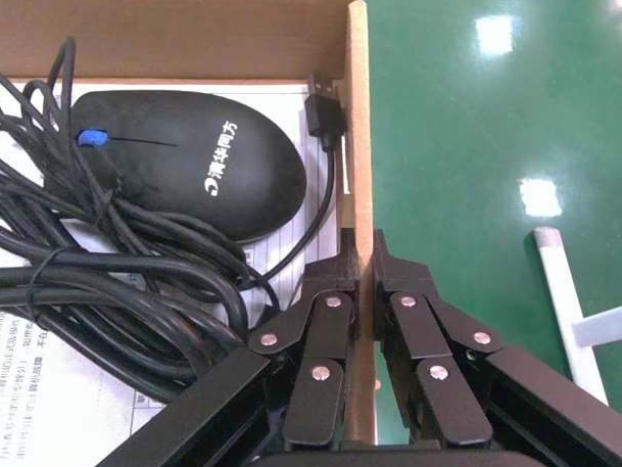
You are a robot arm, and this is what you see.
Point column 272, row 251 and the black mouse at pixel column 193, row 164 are 52 mm apart.
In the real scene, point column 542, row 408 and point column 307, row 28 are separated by 183 mm, point to point.
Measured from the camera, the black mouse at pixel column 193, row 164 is 202 mm away.
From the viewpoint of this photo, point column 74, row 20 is 201 mm away.
